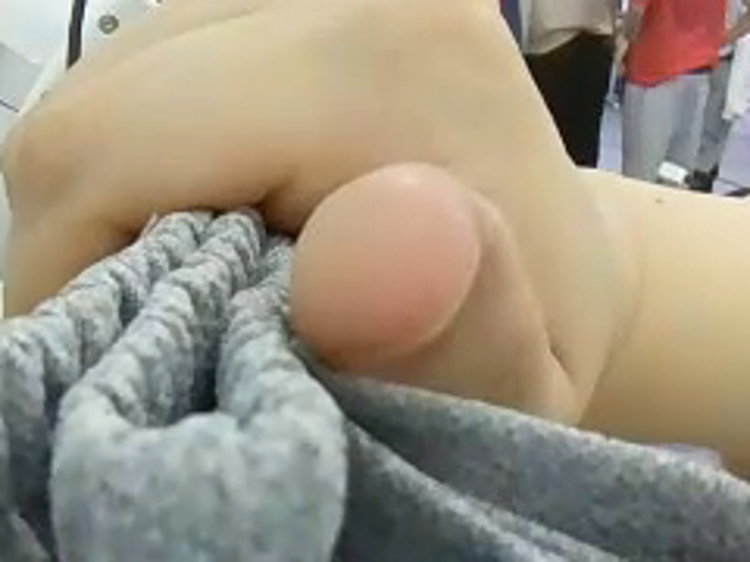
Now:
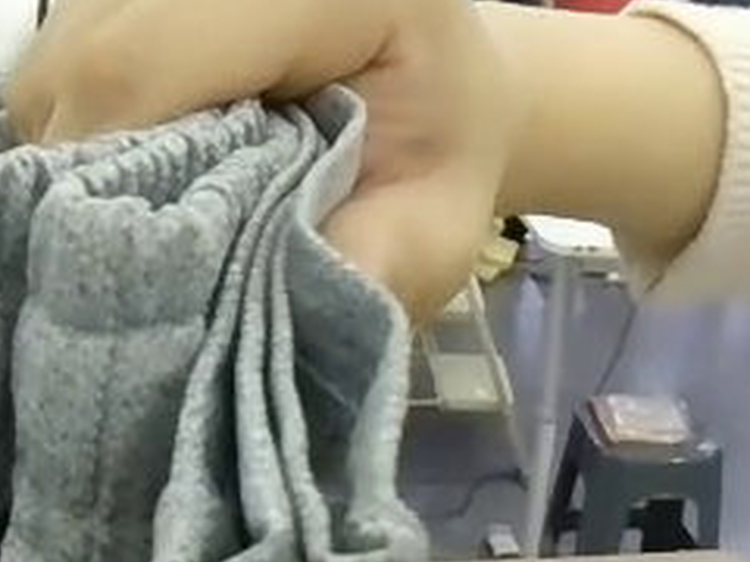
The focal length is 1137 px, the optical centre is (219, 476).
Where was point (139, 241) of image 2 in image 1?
moved
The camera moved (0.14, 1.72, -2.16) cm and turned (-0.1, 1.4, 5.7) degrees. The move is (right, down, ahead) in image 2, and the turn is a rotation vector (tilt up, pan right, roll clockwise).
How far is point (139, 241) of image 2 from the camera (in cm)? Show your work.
Same point in image 1: it moved, so can't triangulate
Estimated depth: about 11.0 cm
